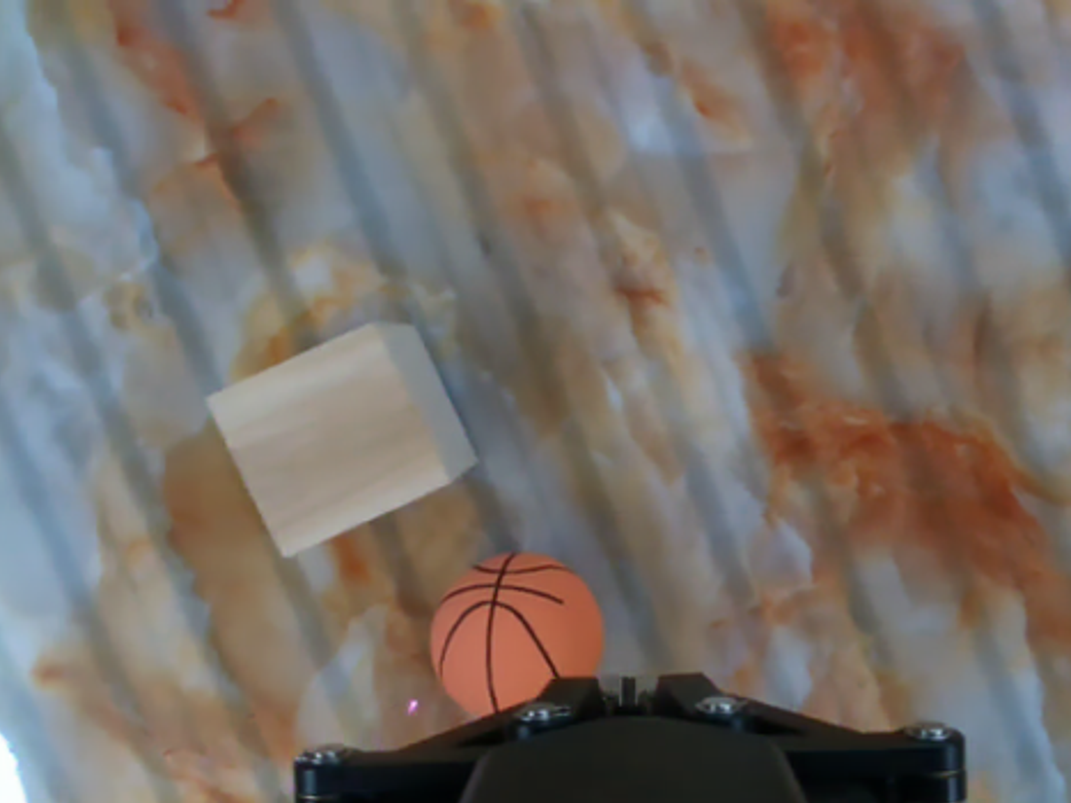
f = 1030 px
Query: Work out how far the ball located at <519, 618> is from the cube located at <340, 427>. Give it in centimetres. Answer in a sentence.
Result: The ball located at <519, 618> and the cube located at <340, 427> are 8.6 cm apart.
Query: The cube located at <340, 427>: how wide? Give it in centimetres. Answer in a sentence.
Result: From the image, the width of the cube located at <340, 427> is estimated at 7.6 cm.
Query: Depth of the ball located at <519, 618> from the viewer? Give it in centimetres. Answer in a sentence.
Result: Measured from the camera, the ball located at <519, 618> is 34.6 cm away.
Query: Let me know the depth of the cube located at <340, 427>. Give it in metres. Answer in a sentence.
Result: Seen from the camera, the cube located at <340, 427> lies at a depth of 0.338 m.
